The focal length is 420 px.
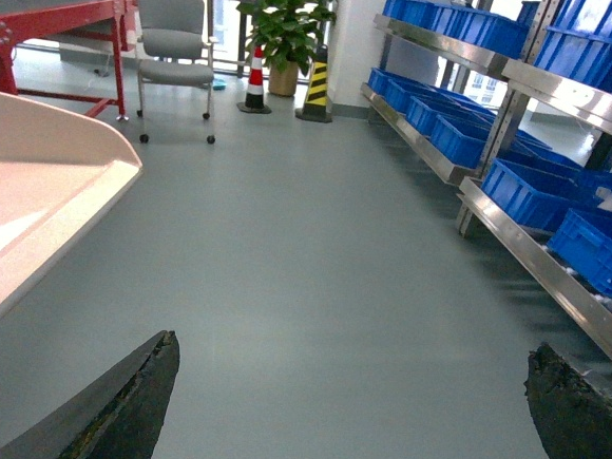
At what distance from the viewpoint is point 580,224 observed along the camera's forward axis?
5.023 feet

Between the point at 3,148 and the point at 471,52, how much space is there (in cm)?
226.9

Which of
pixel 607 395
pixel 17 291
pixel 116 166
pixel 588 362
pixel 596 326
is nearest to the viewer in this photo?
pixel 607 395

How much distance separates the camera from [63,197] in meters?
0.28

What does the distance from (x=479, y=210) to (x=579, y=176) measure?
607 millimetres

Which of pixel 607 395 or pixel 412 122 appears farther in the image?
pixel 412 122

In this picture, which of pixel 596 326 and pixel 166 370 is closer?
pixel 166 370

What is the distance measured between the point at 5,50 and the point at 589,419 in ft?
6.82

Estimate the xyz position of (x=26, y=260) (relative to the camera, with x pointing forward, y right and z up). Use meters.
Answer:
(0.224, -0.147, -0.016)

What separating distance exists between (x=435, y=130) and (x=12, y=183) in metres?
2.52

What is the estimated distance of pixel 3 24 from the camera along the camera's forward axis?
5.390ft

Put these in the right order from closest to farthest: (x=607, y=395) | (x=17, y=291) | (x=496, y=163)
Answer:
(x=607, y=395) → (x=17, y=291) → (x=496, y=163)

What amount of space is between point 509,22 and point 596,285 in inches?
50.54

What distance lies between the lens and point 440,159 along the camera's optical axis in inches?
93.49

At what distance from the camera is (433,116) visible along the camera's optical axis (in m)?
2.62

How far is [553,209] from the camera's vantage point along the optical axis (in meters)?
1.73

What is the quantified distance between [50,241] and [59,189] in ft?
0.23

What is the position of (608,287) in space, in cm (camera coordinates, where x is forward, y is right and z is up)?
(141.5, 103.2, -19.8)

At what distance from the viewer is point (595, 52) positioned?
57.76 inches

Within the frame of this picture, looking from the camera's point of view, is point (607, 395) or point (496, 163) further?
point (496, 163)

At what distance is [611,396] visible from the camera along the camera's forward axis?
75mm

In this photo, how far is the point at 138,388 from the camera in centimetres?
7.9

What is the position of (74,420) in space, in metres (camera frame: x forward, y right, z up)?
(0.069, -0.038, -0.031)
